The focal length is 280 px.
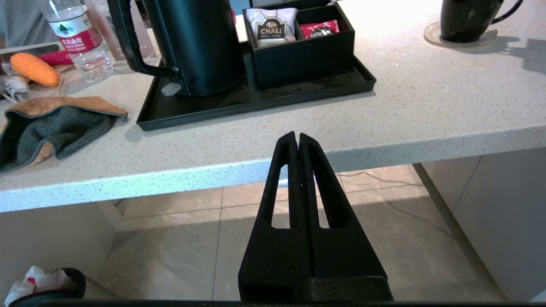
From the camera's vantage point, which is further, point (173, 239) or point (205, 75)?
point (173, 239)

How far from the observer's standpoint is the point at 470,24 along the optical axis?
0.480 meters

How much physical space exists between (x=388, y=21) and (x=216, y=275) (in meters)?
1.075

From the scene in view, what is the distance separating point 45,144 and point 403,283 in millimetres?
1154

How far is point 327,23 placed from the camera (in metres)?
0.495

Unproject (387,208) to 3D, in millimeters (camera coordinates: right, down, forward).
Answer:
(523, 226, 1258)

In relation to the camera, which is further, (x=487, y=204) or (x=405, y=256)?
(x=405, y=256)

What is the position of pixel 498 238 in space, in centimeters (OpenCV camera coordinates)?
(73.5, 25.9, 89.4)

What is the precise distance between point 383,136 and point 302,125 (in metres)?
0.109

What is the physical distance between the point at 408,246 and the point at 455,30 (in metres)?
0.895

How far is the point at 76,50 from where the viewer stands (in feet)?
1.732

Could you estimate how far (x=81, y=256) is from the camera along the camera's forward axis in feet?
3.666

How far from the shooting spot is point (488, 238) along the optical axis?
937mm

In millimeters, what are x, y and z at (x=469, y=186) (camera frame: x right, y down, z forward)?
(717, 101, 1004)

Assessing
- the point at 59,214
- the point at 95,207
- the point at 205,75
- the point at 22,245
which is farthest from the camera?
the point at 95,207

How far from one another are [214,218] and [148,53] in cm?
87.1

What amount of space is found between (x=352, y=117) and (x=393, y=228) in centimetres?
96.7

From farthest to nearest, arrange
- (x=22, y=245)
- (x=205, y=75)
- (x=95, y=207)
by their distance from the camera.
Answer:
(x=95, y=207), (x=22, y=245), (x=205, y=75)

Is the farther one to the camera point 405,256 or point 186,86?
point 405,256

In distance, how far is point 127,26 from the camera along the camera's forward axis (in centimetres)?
35.9

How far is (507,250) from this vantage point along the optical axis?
0.869 metres

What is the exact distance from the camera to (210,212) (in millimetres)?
1361

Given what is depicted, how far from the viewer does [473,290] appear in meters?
0.996
